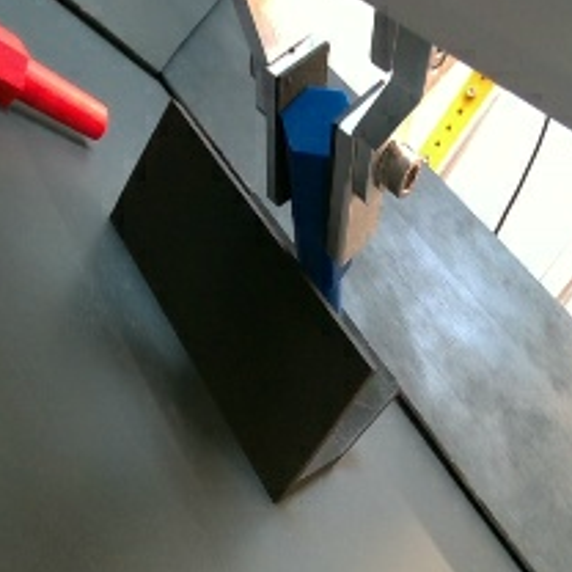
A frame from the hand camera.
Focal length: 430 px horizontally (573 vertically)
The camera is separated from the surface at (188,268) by 170 millimeters.
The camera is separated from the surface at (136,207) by 185 millimeters.
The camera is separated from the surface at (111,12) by 436 millimeters.
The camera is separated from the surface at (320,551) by 146 millimeters.
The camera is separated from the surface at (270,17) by 121 millimeters.
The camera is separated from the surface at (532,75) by 61 millimeters.
